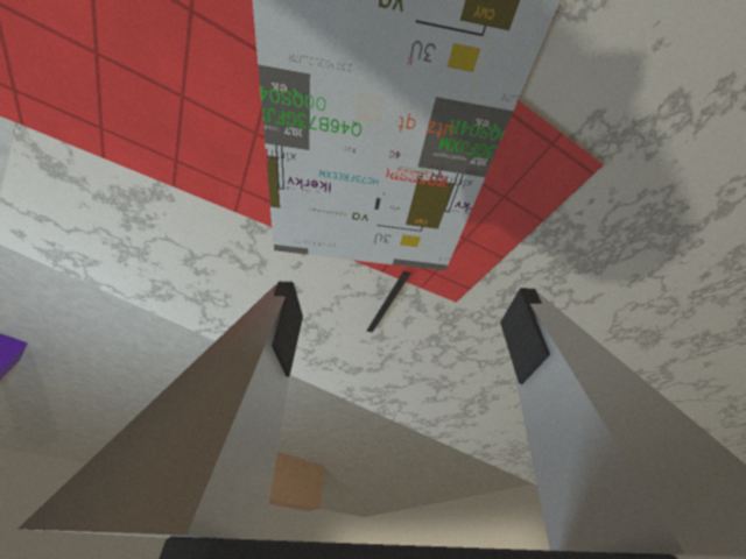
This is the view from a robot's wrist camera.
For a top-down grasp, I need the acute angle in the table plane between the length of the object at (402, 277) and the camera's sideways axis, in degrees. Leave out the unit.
68
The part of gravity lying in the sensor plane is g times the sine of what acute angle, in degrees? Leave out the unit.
43
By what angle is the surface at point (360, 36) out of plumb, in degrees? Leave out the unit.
90
